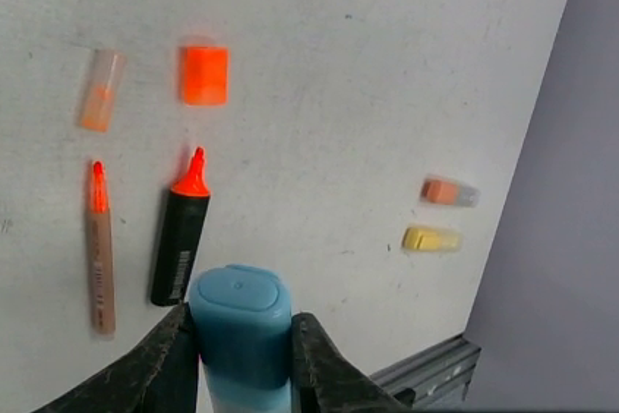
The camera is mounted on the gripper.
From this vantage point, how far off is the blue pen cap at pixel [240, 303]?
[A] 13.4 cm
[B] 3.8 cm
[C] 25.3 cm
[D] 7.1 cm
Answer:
[A]
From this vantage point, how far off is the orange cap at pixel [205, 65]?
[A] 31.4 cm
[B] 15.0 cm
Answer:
[A]
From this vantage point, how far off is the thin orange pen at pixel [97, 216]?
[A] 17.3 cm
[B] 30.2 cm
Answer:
[B]
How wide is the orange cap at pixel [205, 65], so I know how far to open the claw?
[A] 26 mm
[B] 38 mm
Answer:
[A]
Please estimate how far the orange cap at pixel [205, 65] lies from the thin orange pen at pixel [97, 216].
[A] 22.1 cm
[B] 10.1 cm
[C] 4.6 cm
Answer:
[B]
